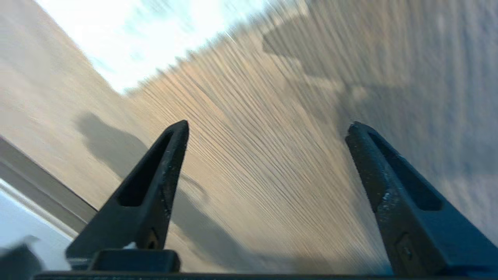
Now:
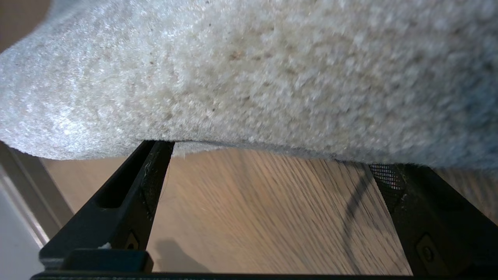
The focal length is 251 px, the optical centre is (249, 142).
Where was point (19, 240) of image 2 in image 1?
out of view
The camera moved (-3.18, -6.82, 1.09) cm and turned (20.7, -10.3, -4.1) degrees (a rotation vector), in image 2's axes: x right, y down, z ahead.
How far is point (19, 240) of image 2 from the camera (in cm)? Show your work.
Same point in image 1: out of view, so can't triangulate
Depth by eye ≈ 45.0 cm
